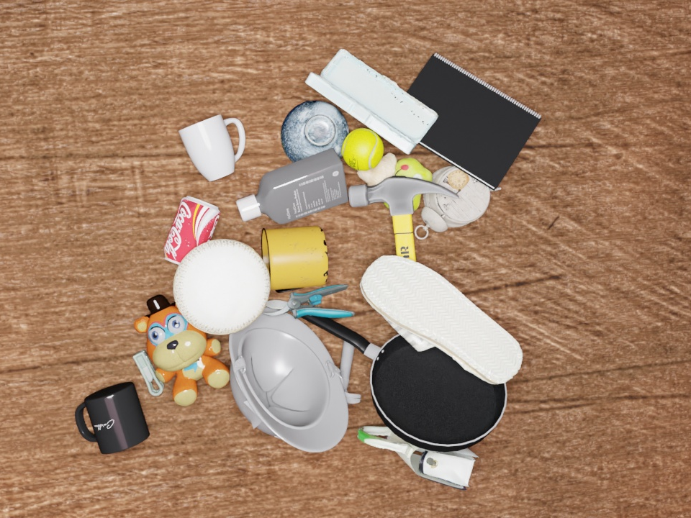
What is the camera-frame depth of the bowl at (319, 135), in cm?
105.9
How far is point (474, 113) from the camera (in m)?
1.069
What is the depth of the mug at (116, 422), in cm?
103.3
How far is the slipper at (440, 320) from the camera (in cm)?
102.2
